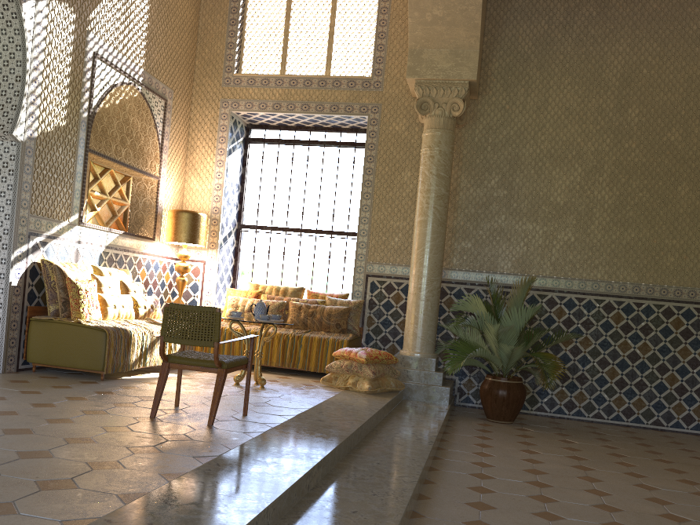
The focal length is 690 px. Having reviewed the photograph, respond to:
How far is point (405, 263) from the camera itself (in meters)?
13.2

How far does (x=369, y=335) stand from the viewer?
13.2 m

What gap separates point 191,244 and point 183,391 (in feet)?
16.8

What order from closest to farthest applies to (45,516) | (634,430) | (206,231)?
(45,516), (634,430), (206,231)

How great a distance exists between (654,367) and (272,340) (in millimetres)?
6747

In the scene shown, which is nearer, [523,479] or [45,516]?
[45,516]

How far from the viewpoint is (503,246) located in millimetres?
12879

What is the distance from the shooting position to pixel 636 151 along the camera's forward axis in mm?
12553

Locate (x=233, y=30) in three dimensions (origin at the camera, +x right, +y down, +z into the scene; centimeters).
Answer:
(-234, -463, 1423)

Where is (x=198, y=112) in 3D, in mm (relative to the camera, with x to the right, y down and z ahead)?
(-3061, -3025, 14256)

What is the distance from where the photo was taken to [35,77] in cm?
954

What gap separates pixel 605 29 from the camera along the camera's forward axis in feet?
42.0

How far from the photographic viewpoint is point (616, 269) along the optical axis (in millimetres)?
12448

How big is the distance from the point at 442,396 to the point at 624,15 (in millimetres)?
7526

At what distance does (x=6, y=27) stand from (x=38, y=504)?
7413mm

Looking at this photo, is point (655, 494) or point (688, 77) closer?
point (655, 494)

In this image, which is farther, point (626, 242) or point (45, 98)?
point (626, 242)

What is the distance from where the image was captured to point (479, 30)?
11922 millimetres

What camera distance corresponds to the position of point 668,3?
12.6 m

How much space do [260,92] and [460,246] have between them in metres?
5.00

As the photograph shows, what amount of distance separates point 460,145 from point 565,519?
8.38 meters

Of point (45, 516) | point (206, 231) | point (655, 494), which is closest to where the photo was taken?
point (45, 516)

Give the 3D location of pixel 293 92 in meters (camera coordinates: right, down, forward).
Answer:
(-1.11, -3.32, 13.89)
